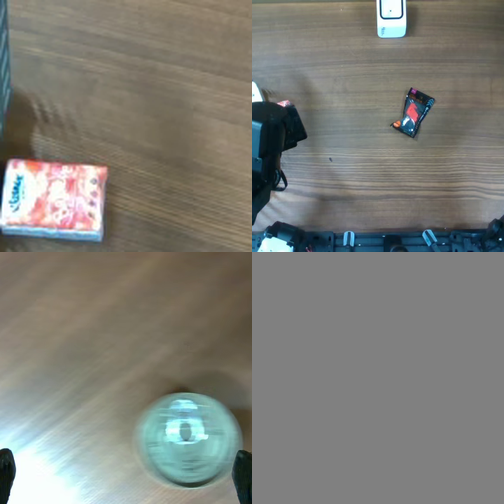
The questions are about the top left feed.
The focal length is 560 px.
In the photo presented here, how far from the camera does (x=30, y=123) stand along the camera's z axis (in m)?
0.453

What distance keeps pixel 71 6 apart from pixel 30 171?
181mm

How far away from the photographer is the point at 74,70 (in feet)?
1.573

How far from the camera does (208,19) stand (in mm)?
512

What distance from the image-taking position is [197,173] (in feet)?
1.444

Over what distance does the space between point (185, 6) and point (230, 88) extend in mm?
93

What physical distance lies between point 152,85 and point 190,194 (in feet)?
0.331

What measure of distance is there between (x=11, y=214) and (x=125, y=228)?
0.086m

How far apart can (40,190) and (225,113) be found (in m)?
0.169

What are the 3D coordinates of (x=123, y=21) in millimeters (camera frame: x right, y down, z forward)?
(-3, -92, 507)

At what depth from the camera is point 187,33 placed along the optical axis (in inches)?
19.83

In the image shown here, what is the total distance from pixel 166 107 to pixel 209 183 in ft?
0.242

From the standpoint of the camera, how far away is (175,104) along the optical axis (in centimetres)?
46.8

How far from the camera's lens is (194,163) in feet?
1.456

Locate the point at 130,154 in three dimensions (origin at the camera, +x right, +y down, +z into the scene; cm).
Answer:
(0.3, 2.3, 44.4)

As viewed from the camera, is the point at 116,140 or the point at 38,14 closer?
the point at 116,140

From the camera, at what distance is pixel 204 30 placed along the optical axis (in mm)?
507

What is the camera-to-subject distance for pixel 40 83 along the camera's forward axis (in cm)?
47.2

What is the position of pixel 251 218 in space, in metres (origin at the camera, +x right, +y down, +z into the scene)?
(0.093, 0.070, 0.424)
